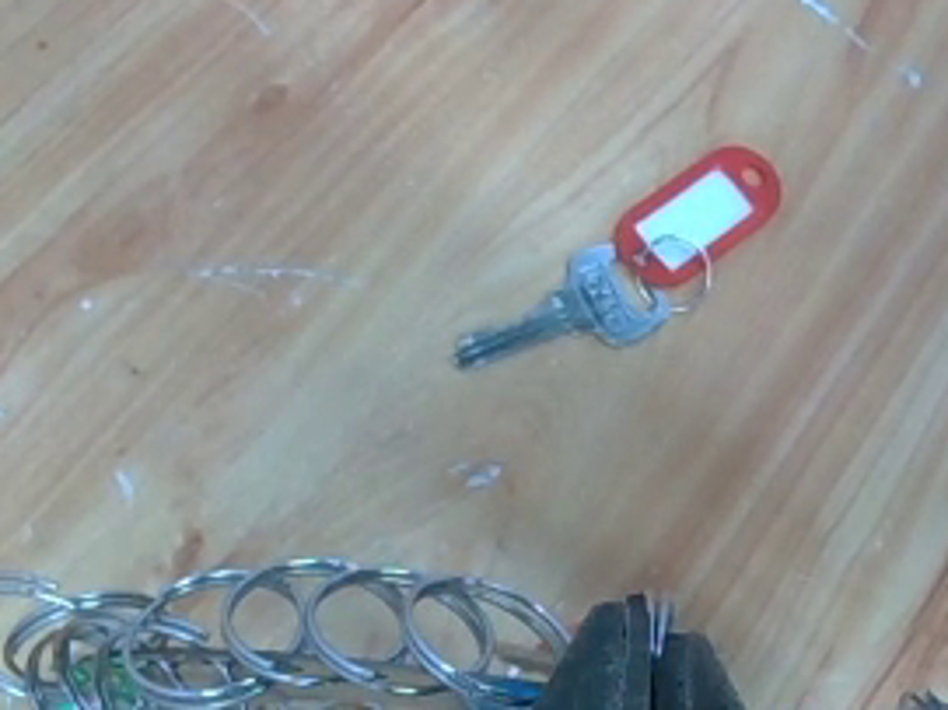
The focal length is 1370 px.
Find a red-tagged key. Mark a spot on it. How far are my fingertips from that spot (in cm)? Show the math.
Where the fingertips would meet: at (651, 655), depth ≈ 14.9 cm
Red-tagged key: at (725, 194), depth ≈ 33.6 cm
Ahead = object depth − fingertip depth = 33.6 − 14.9 = 18.7 cm
Right of the fingertips ≈ 1.7 cm
Down from the fingertips ≈ -9.0 cm
Total distance = √(ahead² + right² + down²) = √(18.7² + 1.7² + (-9.0)²) = 20.8 cm
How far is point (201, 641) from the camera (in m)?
0.277
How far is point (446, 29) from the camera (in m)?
0.328
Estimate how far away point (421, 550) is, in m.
0.295
